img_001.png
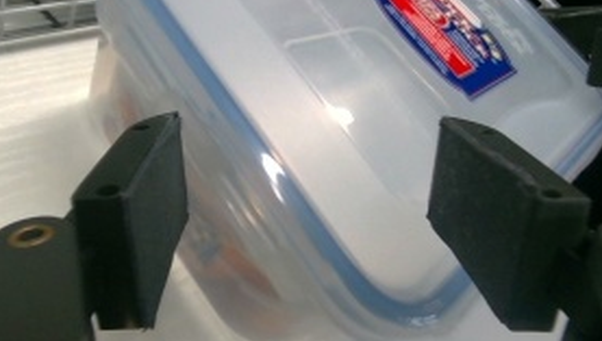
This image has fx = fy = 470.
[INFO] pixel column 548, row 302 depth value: 82 millimeters.
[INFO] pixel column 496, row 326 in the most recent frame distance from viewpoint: 489 millimeters.
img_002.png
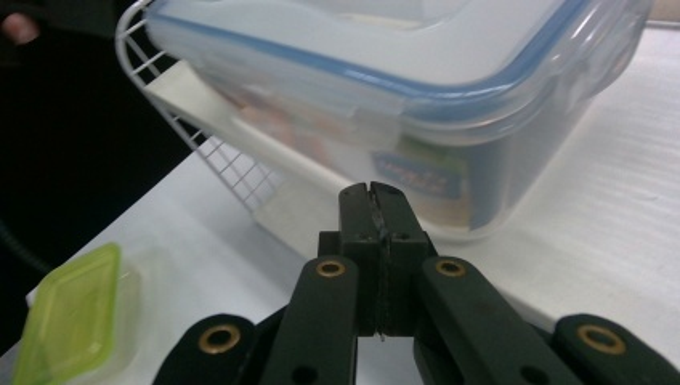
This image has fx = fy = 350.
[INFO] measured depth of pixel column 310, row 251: 365 millimeters.
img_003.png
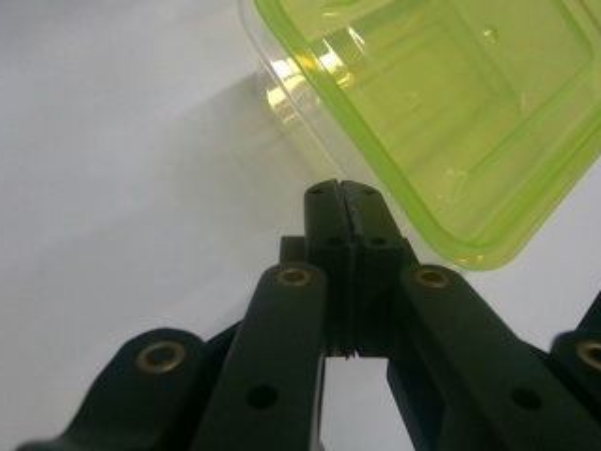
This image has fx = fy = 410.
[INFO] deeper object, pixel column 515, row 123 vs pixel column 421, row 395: Pixel column 515, row 123.
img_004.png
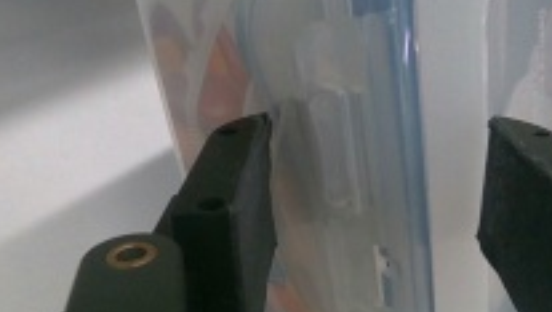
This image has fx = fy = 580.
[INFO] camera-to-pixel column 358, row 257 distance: 116 millimeters.
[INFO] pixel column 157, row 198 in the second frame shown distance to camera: 526 millimeters.
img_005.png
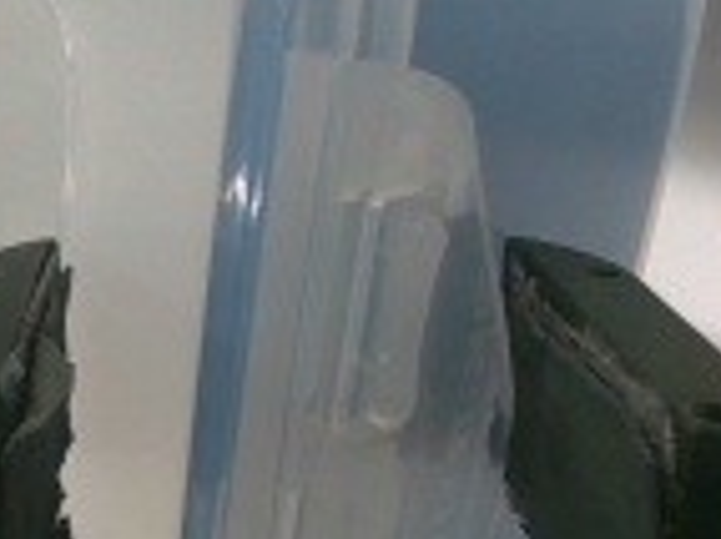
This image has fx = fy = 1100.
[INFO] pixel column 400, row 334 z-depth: 91 millimeters.
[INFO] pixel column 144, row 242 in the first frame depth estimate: 83 millimeters.
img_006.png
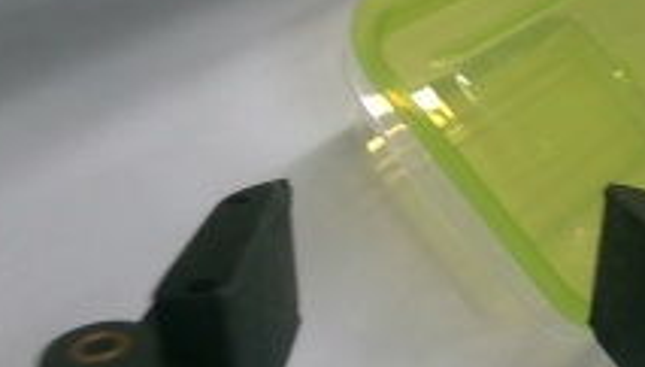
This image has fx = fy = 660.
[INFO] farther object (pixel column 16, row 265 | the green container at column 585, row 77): The green container at column 585, row 77.
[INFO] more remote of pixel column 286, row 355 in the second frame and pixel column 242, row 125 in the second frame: Pixel column 242, row 125 in the second frame.
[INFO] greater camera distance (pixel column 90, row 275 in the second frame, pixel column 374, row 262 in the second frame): Pixel column 90, row 275 in the second frame.
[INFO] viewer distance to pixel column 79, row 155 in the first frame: 359 millimeters.
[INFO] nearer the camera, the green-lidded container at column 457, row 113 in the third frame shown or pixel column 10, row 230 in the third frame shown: Pixel column 10, row 230 in the third frame shown.
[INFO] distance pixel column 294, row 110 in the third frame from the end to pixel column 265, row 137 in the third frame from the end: 8 millimeters.
